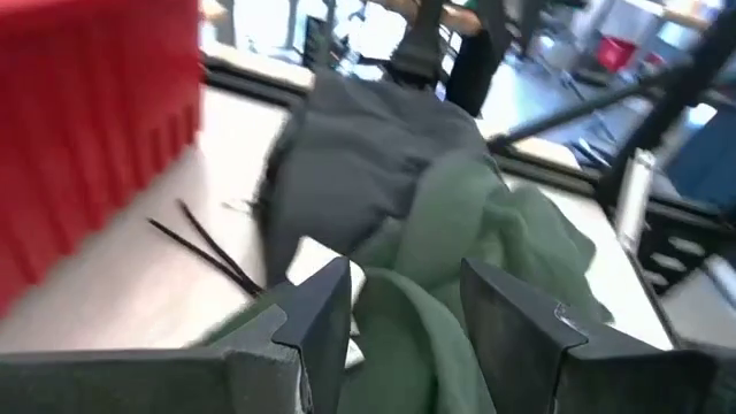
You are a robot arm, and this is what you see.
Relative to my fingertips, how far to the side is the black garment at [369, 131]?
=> Around 1.3 cm left.
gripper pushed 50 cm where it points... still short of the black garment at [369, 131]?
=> no
